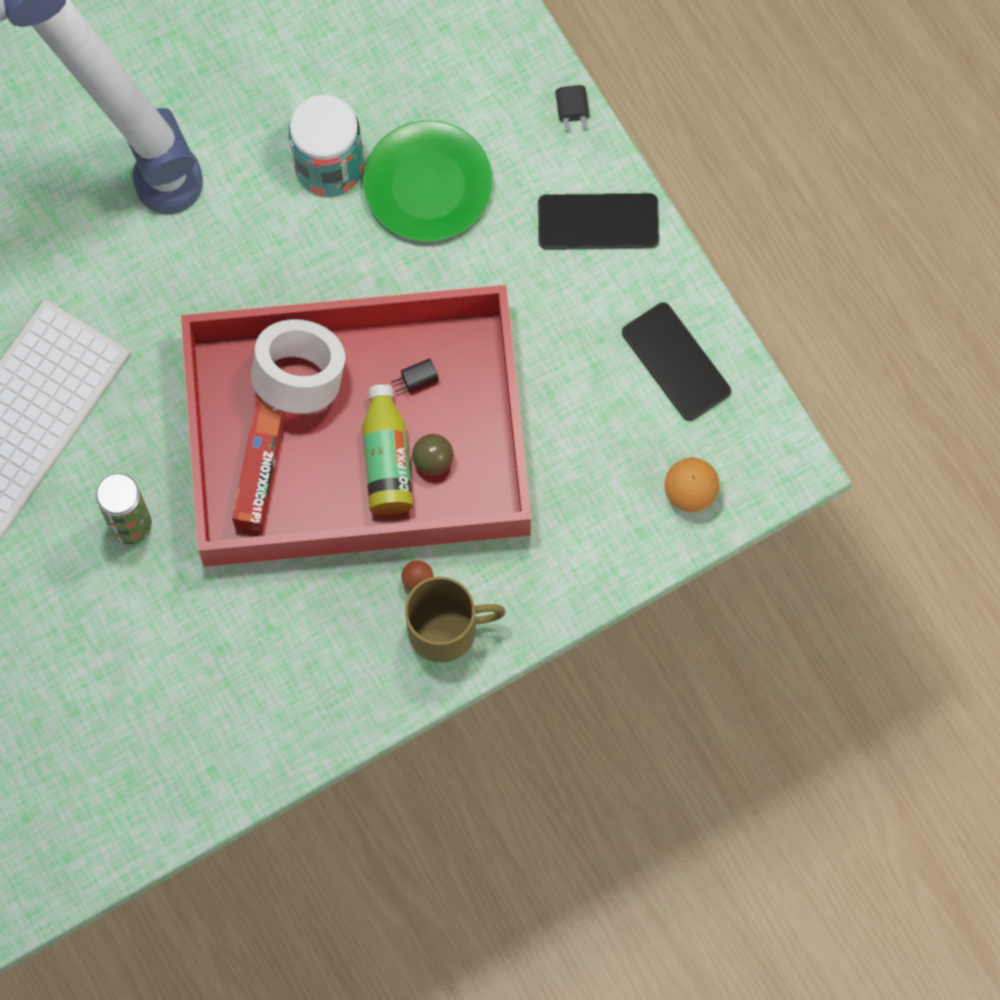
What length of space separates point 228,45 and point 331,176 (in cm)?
26.1

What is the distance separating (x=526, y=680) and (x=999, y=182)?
103.9 centimetres

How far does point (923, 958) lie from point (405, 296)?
1.238 metres

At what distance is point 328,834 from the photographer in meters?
4.351

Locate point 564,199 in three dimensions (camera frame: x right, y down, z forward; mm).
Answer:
(81, -378, 3899)

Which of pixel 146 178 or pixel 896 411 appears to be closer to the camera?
pixel 146 178

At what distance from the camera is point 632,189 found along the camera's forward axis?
391.1 centimetres

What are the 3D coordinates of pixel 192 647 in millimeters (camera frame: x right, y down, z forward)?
(-372, 178, 3746)

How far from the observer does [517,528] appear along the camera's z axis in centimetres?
374.7

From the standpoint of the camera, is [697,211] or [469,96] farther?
[697,211]

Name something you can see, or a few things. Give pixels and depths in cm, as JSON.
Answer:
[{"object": "bottle", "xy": [386, 454], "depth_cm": 375.5}, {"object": "box", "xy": [258, 466], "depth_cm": 376.1}]

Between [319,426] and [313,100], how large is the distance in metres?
0.400

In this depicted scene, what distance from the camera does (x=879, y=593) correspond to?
4.447 metres

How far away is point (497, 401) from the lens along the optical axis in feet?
12.564

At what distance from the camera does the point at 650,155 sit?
463.9cm

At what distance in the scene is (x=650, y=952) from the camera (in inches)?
169.41

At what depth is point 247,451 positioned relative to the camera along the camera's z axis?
376.7 cm
